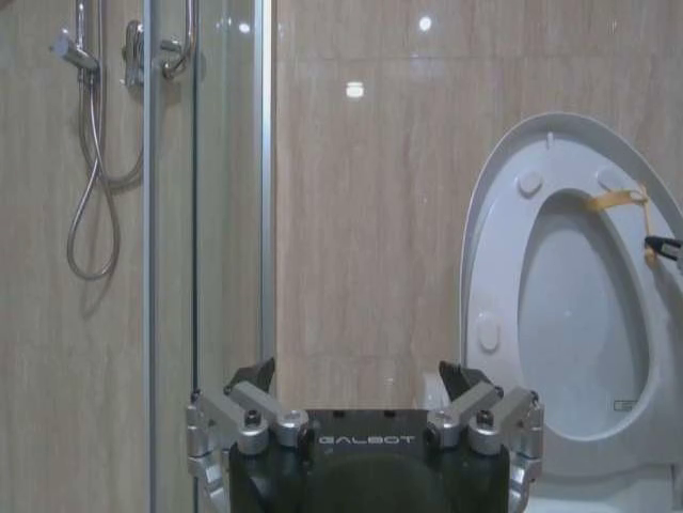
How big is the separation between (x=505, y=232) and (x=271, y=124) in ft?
1.992

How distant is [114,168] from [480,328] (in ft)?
3.249

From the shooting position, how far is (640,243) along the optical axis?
1.860 ft

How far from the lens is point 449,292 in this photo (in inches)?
34.71

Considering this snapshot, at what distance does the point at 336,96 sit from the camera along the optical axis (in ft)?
3.055

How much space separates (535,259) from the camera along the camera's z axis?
2.038ft

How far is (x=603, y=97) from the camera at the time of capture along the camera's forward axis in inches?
34.13

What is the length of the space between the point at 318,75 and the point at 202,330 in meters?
0.611

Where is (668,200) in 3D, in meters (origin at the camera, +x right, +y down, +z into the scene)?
(0.537, -0.071, 0.566)

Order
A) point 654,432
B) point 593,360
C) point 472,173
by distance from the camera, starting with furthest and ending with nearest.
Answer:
point 472,173 > point 593,360 > point 654,432

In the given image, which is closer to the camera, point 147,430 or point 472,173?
point 147,430

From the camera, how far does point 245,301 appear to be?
798mm

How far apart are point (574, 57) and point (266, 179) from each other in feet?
2.711

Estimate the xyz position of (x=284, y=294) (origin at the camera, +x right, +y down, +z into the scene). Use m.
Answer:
(-0.158, 0.071, 0.925)

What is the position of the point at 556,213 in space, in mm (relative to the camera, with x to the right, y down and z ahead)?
(391, -62, 631)

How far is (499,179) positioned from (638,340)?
0.297 metres

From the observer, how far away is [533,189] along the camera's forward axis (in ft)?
2.038

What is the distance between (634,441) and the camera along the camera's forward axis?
1.580 ft

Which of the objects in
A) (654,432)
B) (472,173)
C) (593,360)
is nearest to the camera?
(654,432)

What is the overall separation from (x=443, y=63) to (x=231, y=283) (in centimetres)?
68.1

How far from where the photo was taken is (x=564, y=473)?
1.633ft

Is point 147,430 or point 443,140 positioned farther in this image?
point 443,140
